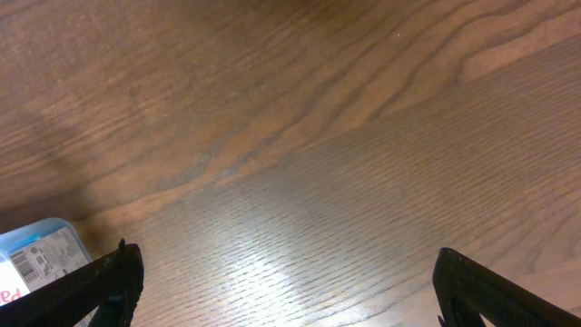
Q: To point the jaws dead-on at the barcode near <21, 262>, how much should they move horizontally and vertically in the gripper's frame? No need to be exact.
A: 19 centimeters to the left, 8 centimeters down
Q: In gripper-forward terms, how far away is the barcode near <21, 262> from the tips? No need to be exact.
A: 8 centimeters
